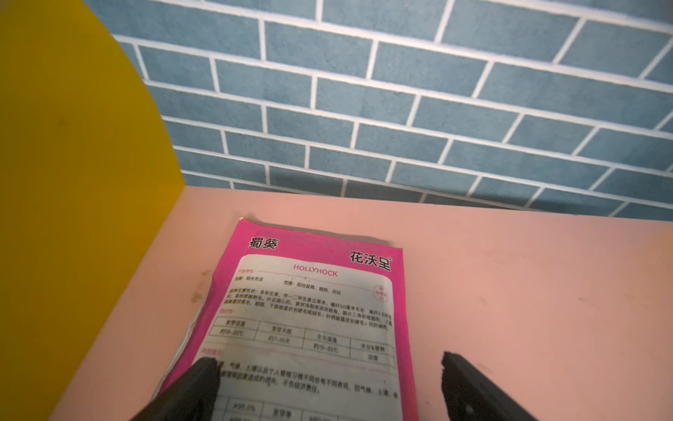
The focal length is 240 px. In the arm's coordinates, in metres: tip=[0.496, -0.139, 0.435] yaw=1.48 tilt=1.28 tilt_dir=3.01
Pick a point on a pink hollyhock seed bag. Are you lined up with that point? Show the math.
Pink hollyhock seed bag: pixel (313, 320)
Where the gripper would land if lowered vertically: (324, 370)
Offset right in the image: about -0.006 m
Offset up in the image: about 0.021 m
Image right, in the arm's axes = (cos(yaw), sin(yaw)) = (cos(1.48), sin(1.48)) = (0.091, 0.996)
Image up, in the arm's axes = (-sin(yaw), cos(yaw)) = (-0.996, 0.091)
Move = offset right * image right + offset up * image up = -0.006 * (0.091, 0.996) + 0.021 * (-0.996, 0.091) = (-0.021, -0.004) m
Goal = tip + move = (0.496, -0.139) + (-0.021, -0.004) = (0.475, -0.143) m
Distance to move = sqrt((-0.021)^2 + (-0.004)^2) = 0.021 m
Lined up (within 0.02 m)? 0.021 >= 0.02, so no
